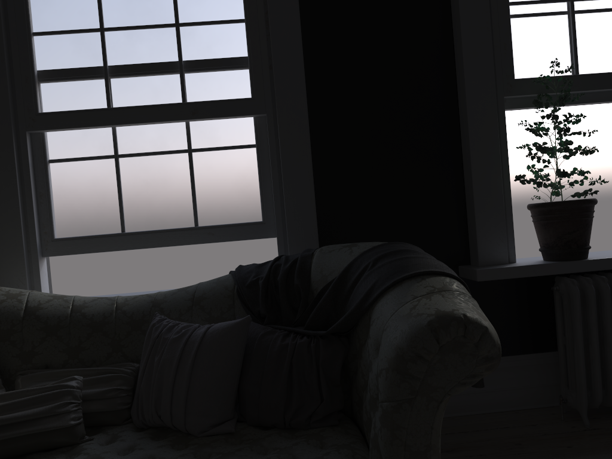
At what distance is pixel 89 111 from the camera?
3022 millimetres

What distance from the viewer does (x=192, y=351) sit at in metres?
2.15

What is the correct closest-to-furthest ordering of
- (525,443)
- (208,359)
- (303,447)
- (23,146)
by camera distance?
(303,447), (208,359), (525,443), (23,146)

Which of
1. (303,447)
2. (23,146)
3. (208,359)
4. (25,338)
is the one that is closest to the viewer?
(303,447)

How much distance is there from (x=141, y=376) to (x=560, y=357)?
2.35 m

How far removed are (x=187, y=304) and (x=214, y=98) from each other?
1.25 meters

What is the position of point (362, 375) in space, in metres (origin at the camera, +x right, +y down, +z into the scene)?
(0.21, 0.51, 1.99)

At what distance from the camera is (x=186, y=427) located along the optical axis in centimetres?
206

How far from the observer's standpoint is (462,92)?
3154 mm

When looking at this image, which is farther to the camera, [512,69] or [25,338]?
[512,69]

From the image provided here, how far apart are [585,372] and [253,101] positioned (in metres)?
2.40

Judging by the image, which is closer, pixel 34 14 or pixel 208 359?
pixel 208 359

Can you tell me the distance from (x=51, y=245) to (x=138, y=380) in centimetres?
126

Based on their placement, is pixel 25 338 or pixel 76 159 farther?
pixel 76 159

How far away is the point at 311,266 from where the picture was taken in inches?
96.5

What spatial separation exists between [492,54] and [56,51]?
2.52 meters

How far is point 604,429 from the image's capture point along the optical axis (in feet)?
9.44

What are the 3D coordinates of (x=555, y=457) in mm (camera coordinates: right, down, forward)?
(1225, 1068, 2602)

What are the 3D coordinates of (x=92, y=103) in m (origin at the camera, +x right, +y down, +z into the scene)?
(-1.23, -0.78, 3.04)

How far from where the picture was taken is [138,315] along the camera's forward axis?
100.0 inches

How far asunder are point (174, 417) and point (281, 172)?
151cm

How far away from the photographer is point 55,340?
8.05 feet

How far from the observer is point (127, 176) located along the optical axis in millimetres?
3116
